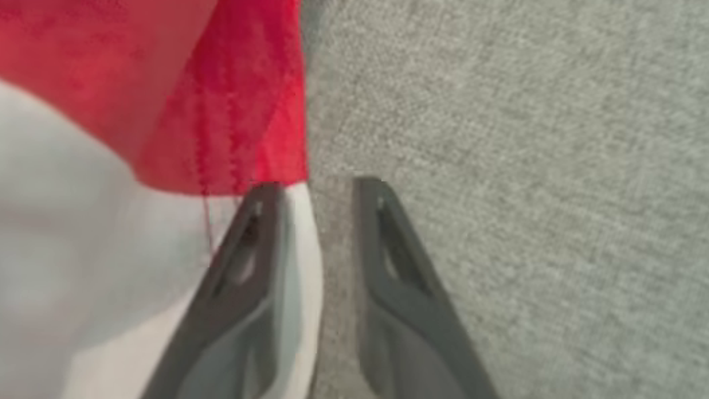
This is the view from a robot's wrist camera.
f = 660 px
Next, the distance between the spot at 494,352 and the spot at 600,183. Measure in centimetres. 3.0
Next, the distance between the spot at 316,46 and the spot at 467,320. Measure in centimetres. 5.1
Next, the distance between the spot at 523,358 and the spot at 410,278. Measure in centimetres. 2.3
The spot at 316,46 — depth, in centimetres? 11.2
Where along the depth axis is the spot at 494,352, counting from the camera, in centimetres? 9.4
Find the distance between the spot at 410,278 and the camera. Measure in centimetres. 8.1
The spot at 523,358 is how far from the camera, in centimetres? 9.3
